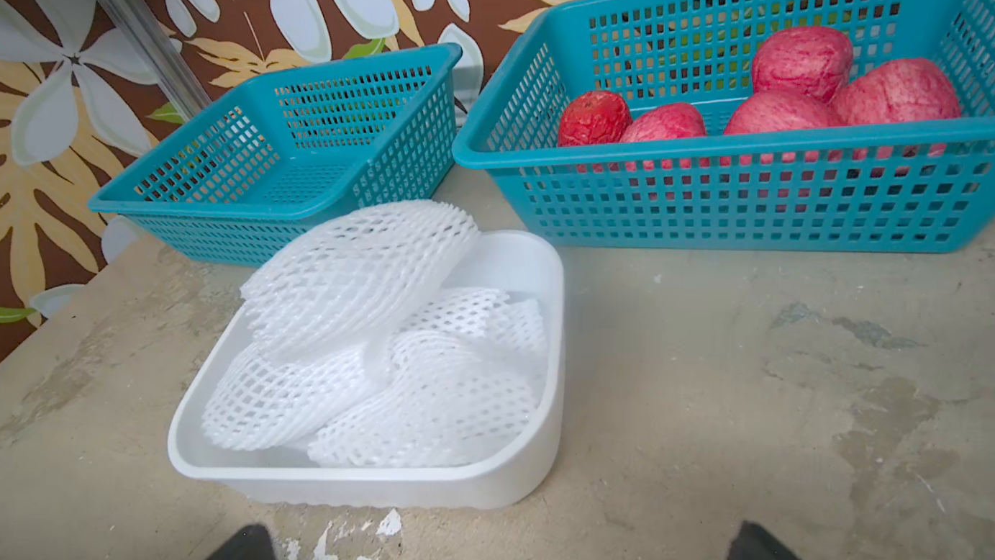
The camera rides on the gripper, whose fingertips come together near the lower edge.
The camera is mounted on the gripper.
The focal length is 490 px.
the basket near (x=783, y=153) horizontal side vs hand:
right
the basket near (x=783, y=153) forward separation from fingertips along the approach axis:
20.6 cm
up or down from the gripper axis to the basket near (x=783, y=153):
up
